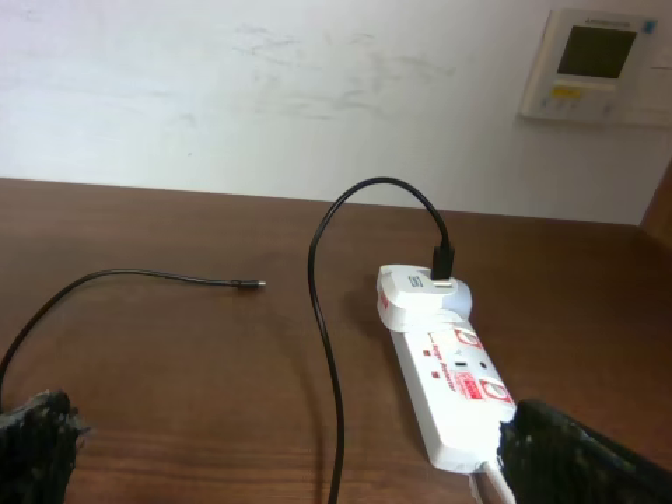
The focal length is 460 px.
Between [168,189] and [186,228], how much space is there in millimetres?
118

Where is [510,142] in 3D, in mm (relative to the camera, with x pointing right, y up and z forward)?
(233, 148, 633)

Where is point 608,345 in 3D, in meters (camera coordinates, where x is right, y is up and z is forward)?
(0.249, -0.086, 0.439)

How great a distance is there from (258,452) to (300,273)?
0.214 m

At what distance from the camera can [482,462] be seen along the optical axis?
28.4 cm

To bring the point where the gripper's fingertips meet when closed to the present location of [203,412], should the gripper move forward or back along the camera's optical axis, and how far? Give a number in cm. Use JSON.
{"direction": "forward", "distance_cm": 20.4}

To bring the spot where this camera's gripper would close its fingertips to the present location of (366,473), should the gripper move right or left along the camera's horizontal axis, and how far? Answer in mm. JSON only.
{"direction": "right", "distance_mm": 27}

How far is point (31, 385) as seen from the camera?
0.292 m

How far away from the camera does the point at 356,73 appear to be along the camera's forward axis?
56.2 cm

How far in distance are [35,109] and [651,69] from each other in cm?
76.6

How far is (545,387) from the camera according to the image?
0.375m

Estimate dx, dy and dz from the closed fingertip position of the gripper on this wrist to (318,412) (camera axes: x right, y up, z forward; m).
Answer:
(-0.004, -0.077, 0.221)

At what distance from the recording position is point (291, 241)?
0.525 metres

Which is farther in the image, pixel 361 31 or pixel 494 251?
pixel 494 251

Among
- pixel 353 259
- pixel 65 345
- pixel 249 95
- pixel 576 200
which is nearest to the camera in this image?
pixel 65 345

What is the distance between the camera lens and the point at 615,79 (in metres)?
0.594

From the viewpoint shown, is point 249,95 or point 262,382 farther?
point 249,95

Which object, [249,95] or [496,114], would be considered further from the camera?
[496,114]

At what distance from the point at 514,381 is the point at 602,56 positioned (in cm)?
43.4

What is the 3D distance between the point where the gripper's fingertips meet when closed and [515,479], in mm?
47

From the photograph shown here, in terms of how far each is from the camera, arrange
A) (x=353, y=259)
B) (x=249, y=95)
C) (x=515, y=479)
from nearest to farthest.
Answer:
(x=515, y=479)
(x=353, y=259)
(x=249, y=95)

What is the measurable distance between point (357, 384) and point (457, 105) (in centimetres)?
40.8

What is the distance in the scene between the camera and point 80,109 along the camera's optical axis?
536mm

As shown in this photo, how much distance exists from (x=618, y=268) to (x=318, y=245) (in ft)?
1.217

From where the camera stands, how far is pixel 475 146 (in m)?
0.630

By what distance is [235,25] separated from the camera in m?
0.516

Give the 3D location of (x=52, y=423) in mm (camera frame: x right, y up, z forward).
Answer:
(-54, -33, 82)
